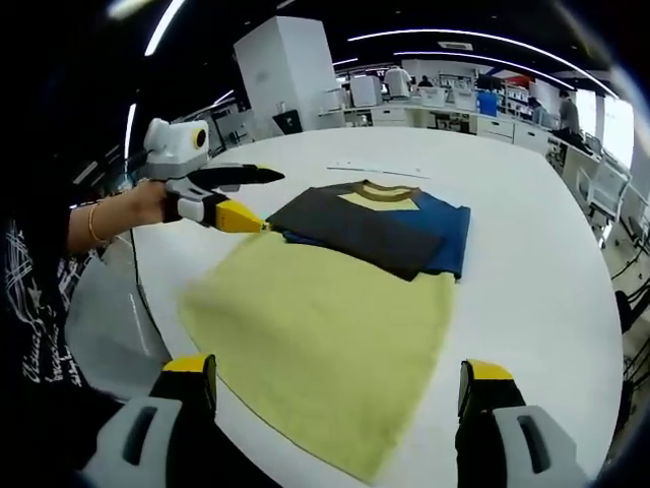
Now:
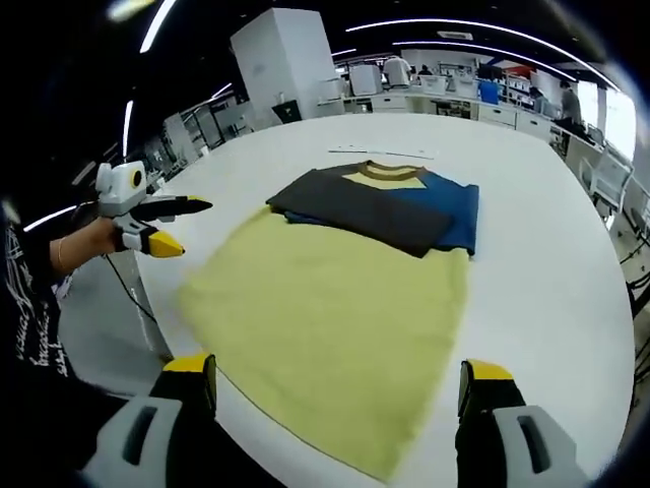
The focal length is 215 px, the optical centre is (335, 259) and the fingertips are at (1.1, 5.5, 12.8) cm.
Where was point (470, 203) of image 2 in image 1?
[461, 226]
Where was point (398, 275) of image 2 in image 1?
[388, 297]
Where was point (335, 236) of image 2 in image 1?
[330, 257]
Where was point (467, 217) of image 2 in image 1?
[457, 239]
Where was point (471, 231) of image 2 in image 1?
[460, 254]
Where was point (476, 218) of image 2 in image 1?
[466, 241]
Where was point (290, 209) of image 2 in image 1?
[289, 229]
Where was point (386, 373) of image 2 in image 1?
[373, 388]
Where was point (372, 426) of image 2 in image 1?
[357, 433]
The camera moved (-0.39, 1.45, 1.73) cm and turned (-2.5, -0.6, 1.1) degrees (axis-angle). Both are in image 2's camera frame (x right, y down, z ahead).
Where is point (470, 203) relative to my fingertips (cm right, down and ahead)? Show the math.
Same point in image 1: (461, 226)
Lens distortion: too large to triangulate
Estimated depth ≈ 24.8 cm
Right of the camera ≈ 18.8 cm
Down from the camera ≈ -7.8 cm
From the fingertips = (right, down, depth) − fingertips = (18.8, -7.8, 24.8) − (1.1, 5.5, 12.8) = (17.7, -13.3, 12.0) cm
Between the fingers? no
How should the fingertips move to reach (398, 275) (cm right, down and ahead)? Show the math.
Same point in image 1: (388, 297)
Lens distortion: too large to triangulate
Estimated depth ≈ 21.5 cm
Right of the camera ≈ 6.5 cm
Down from the camera ≈ 1.6 cm
From the fingertips = (right, down, depth) − fingertips = (6.5, 1.6, 21.5) − (1.1, 5.5, 12.8) = (5.4, -3.9, 8.7) cm
Between the fingers? no
